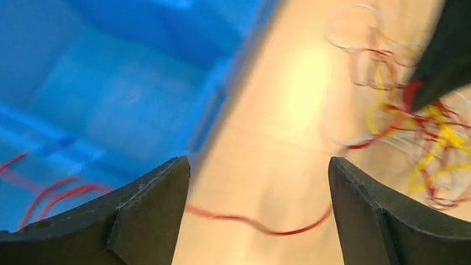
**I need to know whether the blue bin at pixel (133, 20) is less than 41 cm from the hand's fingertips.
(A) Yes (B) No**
(A)

